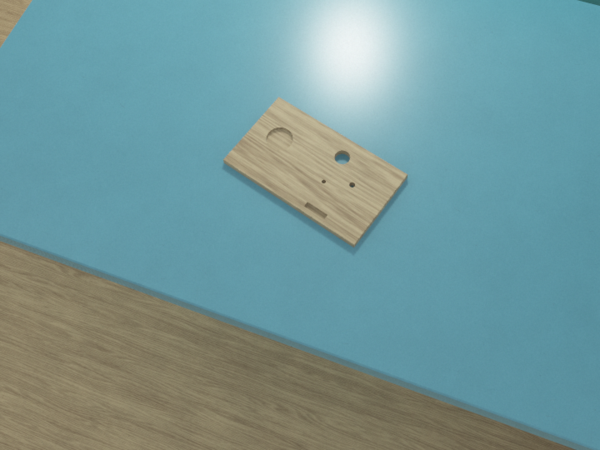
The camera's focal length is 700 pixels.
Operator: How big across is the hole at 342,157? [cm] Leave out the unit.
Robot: 1.9
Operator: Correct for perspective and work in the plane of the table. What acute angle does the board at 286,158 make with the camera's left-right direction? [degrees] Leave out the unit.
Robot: 37
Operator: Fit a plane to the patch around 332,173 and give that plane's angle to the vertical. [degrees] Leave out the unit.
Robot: 90
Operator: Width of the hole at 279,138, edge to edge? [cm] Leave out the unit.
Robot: 3.2
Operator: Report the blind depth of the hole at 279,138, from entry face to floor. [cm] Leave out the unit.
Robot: 0.4
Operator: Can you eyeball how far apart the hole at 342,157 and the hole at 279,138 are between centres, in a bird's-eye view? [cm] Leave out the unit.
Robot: 7.9
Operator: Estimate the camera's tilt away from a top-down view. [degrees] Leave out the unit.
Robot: 25
